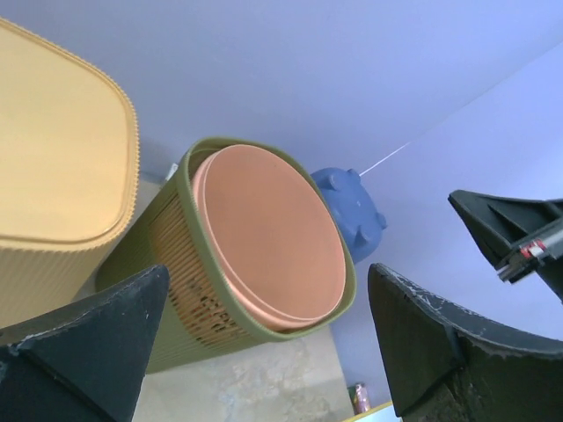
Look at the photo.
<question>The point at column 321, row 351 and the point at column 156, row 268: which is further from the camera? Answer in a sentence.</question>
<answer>As for the point at column 321, row 351 and the point at column 156, row 268, the farther away is the point at column 321, row 351.</answer>
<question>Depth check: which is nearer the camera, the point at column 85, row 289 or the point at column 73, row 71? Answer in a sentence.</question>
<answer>Checking the point at column 85, row 289 against the point at column 73, row 71, the one with less depth is the point at column 73, row 71.</answer>
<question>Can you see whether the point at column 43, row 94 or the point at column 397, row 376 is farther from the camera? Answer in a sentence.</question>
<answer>Of the pair the point at column 43, row 94 and the point at column 397, row 376, the one farther out is the point at column 43, row 94.</answer>
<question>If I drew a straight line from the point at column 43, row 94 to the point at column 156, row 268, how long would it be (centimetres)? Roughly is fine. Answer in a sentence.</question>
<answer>distance from the point at column 43, row 94 to the point at column 156, row 268 is roughly 22cm</answer>
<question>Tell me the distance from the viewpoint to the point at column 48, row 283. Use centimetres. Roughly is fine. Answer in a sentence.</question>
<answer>The distance from the camera to the point at column 48, row 283 is 26cm.</answer>
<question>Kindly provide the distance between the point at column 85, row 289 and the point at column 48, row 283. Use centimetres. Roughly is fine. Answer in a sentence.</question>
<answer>The point at column 85, row 289 and the point at column 48, row 283 are 27cm apart.</answer>
